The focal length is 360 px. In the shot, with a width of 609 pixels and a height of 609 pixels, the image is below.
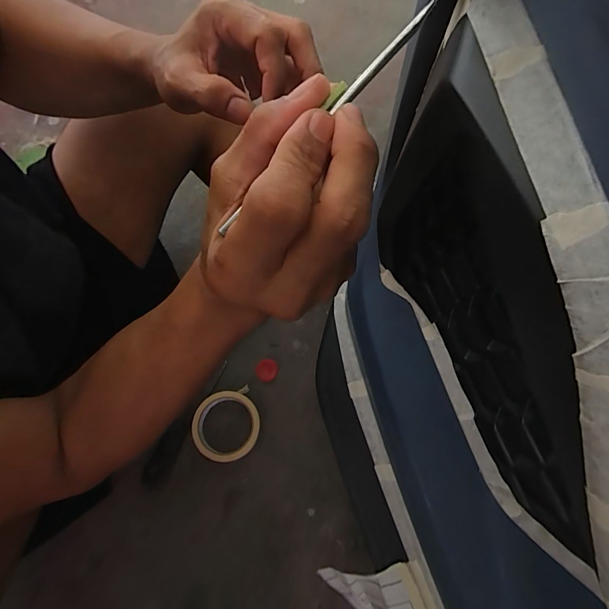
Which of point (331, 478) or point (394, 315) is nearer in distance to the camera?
point (394, 315)

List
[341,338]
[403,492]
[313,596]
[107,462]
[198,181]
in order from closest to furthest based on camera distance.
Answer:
[107,462] → [403,492] → [341,338] → [313,596] → [198,181]

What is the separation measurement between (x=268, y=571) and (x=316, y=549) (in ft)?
0.304

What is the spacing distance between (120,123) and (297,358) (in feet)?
1.305

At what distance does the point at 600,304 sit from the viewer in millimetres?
104

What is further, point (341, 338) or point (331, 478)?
point (331, 478)

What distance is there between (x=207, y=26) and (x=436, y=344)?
29.0 centimetres

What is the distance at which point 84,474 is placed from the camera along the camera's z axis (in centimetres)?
26.6

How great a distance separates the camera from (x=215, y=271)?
0.146 meters

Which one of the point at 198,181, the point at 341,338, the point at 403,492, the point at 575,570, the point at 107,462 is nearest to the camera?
the point at 575,570

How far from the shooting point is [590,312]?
107 mm

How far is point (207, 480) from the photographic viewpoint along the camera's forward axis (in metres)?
0.537

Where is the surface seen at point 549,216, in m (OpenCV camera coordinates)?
(0.076, -0.027, 0.111)

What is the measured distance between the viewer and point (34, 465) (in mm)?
244

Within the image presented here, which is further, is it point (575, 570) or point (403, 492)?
point (403, 492)

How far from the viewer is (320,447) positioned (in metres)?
0.533

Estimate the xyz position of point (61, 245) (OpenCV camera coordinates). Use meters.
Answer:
(-0.247, -0.060, 0.364)

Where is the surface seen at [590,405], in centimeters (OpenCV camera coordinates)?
(9.3, 3.3, 11.7)

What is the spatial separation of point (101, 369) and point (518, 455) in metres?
0.307

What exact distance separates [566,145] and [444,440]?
24.5 centimetres

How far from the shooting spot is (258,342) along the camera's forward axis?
59.3cm

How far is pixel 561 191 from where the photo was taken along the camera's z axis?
11.0cm

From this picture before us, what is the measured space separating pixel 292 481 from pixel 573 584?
35.6cm
